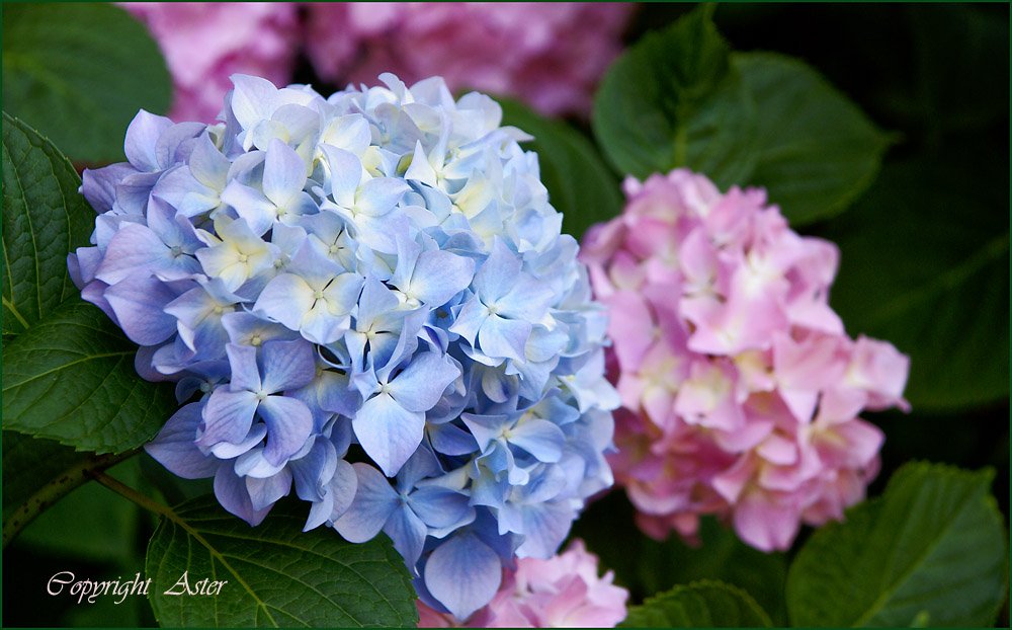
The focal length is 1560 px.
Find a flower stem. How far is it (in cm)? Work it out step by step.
Location: (133, 495)
Endpoints: (90, 472), (178, 520)
Apparent size = sqrt((178 - 90)^2 + (520 - 472)^2) = 100 px
Physical size: about 2.9 cm
Distance = focal length * physical size / apparent size = 1560 * 2.9 / 100 = 45.2 cm
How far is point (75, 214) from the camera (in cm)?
45.3
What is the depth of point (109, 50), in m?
0.688
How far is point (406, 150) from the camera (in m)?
0.461
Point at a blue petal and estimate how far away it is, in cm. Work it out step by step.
Location: (464, 574)
Endpoints: (458, 619), (467, 533)
Apparent size = sqrt((467 - 458)^2 + (619 - 533)^2) = 86 px
Physical size: about 2.5 cm
Distance = focal length * physical size / apparent size = 1560 * 2.5 / 86 = 45.3 cm
